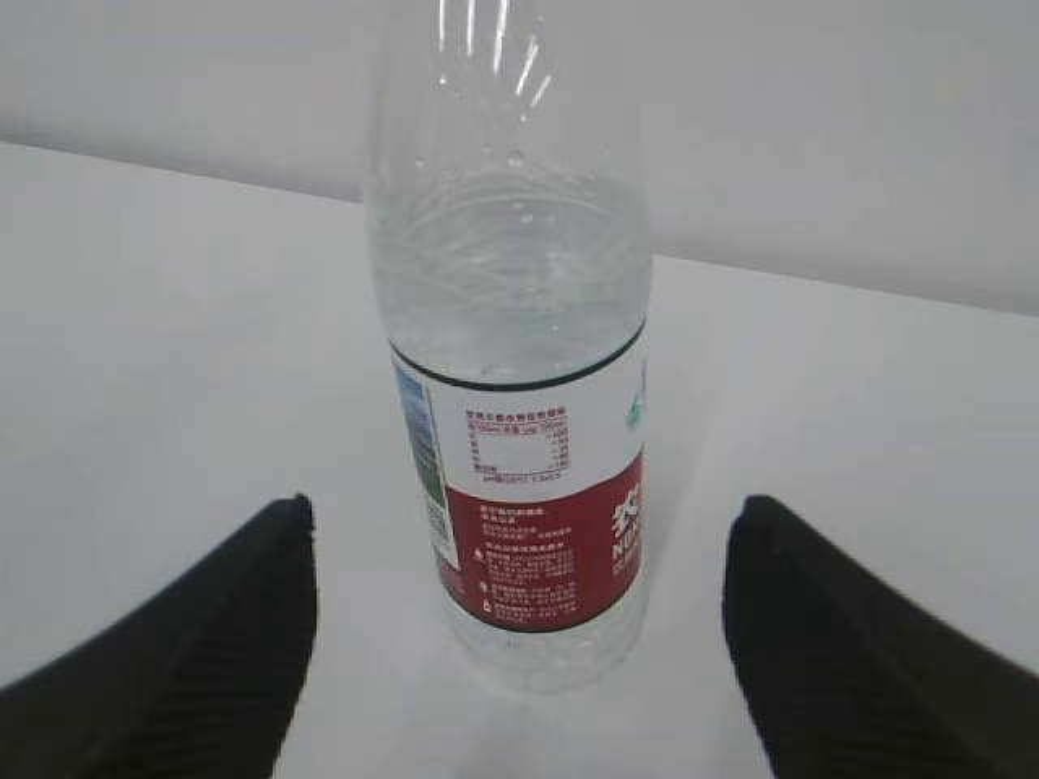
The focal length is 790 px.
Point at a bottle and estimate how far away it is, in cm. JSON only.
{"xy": [513, 263], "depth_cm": 16.0}
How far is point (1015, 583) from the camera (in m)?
0.266
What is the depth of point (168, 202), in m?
0.543
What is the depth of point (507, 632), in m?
0.226
